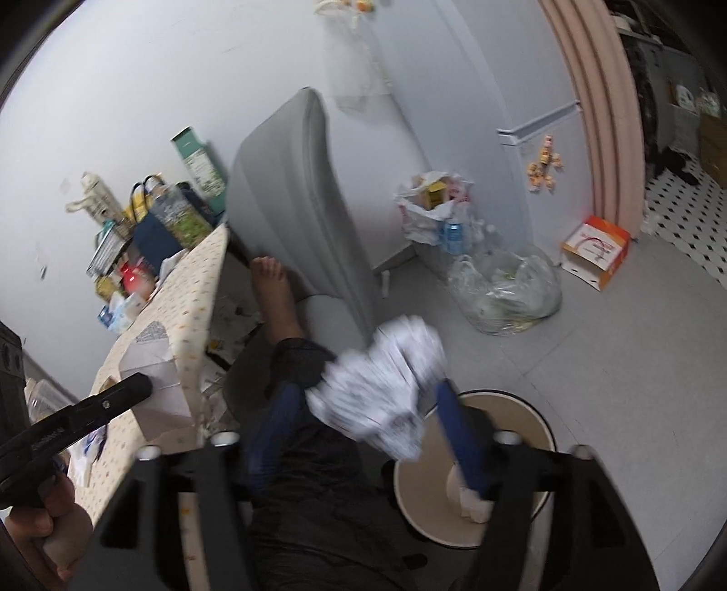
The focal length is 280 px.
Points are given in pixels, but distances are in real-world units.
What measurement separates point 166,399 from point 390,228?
116.6 cm

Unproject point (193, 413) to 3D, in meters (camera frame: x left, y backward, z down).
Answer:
(0.169, -0.226, 0.101)

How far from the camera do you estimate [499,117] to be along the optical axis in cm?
53.1

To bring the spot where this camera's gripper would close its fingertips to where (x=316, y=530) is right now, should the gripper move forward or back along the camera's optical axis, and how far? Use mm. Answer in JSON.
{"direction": "forward", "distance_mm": 83}

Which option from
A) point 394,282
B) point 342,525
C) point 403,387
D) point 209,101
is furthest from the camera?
point 394,282

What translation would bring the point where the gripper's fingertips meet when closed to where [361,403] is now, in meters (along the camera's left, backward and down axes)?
(0.002, 0.005, 0.005)

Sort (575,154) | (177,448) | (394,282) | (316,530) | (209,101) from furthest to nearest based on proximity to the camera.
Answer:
(394,282), (209,101), (575,154), (316,530), (177,448)

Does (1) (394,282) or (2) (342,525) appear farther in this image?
(1) (394,282)

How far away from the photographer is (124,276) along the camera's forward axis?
0.631 metres

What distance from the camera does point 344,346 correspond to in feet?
1.856

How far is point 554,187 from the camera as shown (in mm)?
669

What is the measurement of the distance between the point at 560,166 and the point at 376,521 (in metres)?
1.008

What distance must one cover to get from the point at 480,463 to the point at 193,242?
28.76 inches

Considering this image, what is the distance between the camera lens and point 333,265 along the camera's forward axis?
41.9cm

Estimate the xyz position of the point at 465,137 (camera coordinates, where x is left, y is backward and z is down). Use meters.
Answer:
(-0.320, -0.710, -0.549)

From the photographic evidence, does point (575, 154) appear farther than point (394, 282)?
No

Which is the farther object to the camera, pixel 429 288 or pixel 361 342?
pixel 429 288

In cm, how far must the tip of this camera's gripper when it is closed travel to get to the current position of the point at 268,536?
21.8

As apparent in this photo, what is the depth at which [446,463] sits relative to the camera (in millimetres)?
505

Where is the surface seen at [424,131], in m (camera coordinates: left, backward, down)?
(-0.229, -0.877, -0.680)

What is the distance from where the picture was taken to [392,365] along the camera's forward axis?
0.127 metres

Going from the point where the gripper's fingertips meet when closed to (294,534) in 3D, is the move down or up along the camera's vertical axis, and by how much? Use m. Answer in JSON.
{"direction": "down", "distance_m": 0.181}

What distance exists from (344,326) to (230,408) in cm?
36.0

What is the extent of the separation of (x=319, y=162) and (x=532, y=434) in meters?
0.493

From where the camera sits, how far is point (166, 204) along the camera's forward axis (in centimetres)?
51.4

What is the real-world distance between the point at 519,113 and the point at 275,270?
0.753 m

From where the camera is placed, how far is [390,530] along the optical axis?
278 mm
